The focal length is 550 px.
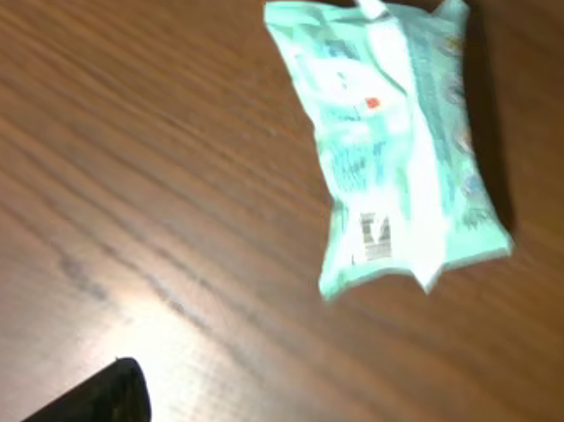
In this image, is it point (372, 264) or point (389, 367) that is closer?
point (372, 264)

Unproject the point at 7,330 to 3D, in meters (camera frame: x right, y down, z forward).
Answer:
(-0.128, 0.057, 0.283)

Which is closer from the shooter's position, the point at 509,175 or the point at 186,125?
the point at 509,175

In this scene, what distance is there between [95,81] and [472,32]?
0.572ft

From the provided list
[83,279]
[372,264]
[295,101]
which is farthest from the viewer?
[83,279]

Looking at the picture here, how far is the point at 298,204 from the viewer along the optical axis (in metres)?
0.256

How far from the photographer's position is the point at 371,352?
0.845ft

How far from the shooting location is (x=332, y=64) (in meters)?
0.211

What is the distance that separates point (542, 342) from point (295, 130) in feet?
0.504

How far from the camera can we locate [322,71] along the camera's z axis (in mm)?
213

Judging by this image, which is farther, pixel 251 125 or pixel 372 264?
pixel 251 125

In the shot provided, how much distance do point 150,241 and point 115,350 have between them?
5.6cm

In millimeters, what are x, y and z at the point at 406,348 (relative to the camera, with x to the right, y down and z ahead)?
(59, 65, 255)

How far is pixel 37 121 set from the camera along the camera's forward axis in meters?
0.271

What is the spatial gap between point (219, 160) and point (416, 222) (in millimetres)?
98

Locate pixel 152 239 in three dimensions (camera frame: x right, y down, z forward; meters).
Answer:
(-0.059, 0.013, 0.268)

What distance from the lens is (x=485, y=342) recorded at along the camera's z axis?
9.78 inches

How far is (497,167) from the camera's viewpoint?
9.45 inches

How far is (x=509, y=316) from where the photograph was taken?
246 mm

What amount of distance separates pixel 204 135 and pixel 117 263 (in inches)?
2.89

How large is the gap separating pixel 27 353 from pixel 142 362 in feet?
0.180

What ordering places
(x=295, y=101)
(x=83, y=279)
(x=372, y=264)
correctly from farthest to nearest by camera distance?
(x=83, y=279) > (x=295, y=101) > (x=372, y=264)

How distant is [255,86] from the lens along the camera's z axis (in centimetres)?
25.4
